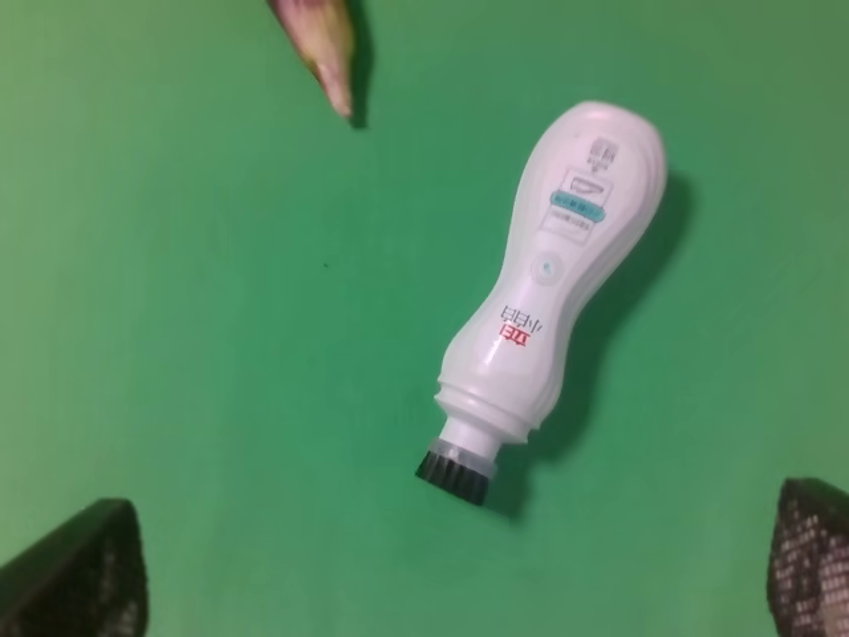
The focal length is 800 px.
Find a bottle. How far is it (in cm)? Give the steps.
Pixel: (593, 178)
Edges: (441, 487), (628, 112)
Apparent size = sqrt((628 - 441)**2 + (487 - 112)**2) = 419 px
True size ~ 14.5 cm
Depth = focal length * true size / apparent size = 800 * 14.5 / 419 = 27.7 cm
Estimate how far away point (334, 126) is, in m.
0.33
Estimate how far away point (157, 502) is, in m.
0.32
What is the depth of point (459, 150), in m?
0.32
